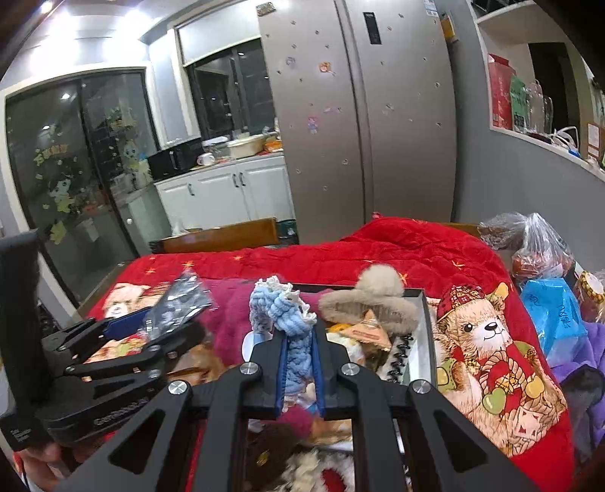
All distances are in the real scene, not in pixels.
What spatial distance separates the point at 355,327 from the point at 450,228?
1.167ft

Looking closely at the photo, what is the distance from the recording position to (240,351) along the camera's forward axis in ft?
0.729

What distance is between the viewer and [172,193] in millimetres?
1777

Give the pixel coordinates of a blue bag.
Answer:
(556, 314)

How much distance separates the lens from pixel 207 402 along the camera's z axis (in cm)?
6.1

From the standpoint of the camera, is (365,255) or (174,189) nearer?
(365,255)

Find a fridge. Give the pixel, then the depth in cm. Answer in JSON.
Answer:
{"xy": [359, 114], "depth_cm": 88.9}

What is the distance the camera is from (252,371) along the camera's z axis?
2.84 inches

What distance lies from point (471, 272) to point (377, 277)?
21.6 centimetres

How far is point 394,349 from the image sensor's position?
0.225m

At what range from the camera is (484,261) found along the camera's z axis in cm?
33.1

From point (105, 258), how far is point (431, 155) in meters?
2.387

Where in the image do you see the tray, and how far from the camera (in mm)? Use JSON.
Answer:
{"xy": [425, 333], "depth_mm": 238}

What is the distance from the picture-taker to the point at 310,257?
44.5 cm

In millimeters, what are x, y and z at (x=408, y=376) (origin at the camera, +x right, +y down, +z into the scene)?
(121, 126, 212)

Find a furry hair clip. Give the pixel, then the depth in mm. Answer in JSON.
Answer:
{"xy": [374, 299], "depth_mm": 249}

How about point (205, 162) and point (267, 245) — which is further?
point (205, 162)

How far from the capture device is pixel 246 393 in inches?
2.60

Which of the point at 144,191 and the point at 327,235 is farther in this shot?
the point at 144,191

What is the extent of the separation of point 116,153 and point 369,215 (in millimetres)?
2063

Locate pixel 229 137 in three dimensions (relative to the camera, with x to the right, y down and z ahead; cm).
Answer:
(-62.2, -112.3, 183.2)
